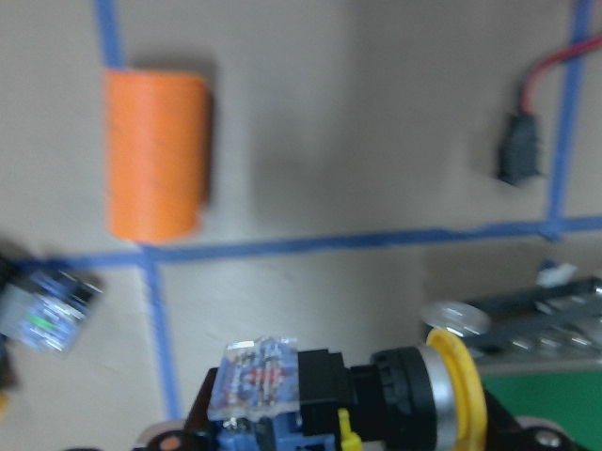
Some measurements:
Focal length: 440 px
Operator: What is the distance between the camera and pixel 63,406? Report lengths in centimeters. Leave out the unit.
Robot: 29.1
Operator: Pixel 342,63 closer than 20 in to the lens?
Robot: Yes
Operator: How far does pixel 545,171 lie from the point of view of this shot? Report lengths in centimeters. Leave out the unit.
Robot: 24.8
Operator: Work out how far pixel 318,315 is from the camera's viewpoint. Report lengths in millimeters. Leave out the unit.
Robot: 274
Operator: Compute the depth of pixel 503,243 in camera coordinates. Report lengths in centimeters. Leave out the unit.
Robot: 26.2
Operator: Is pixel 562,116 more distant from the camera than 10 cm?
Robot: Yes
